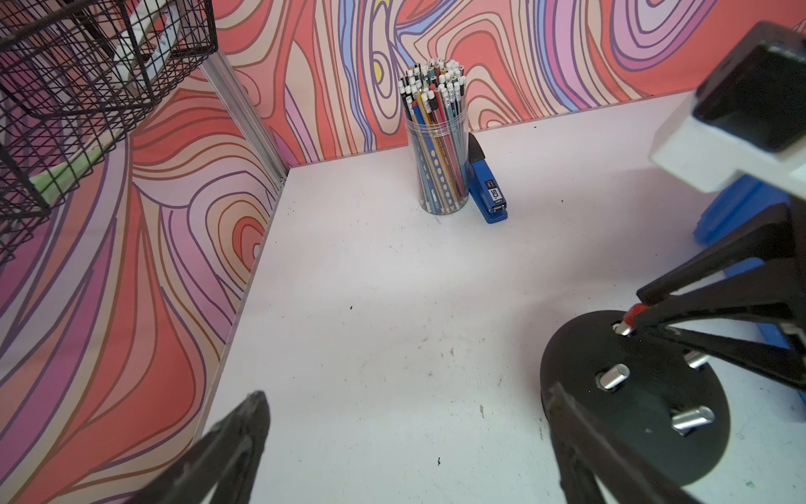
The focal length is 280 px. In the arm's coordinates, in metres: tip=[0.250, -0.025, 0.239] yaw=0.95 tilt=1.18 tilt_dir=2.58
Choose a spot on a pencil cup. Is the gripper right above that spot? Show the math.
Pencil cup: at (438, 142)
Spot straight below the gripper: (442, 469)
Error right in the image ≈ 0.030 m
Error up in the image ≈ 0.313 m
Image right, in the arm's axes = (cos(yaw), sin(yaw)) = (cos(0.95), sin(0.95)) = (0.582, 0.813)
Image up, in the arm's axes = (-sin(yaw), cos(yaw)) = (-0.813, 0.582)
Move = error right × image right + error up × image up = 0.030 × (0.582, 0.813) + 0.313 × (-0.813, 0.582) = (-0.237, 0.207) m
Target = tip + move = (0.250, -0.025) + (-0.237, 0.207) = (0.013, 0.182) m
Length of the move = √((-0.237)² + 0.207²) = 0.315 m
Lined up (within 0.02 m)? 0.315 ≥ 0.02, so no
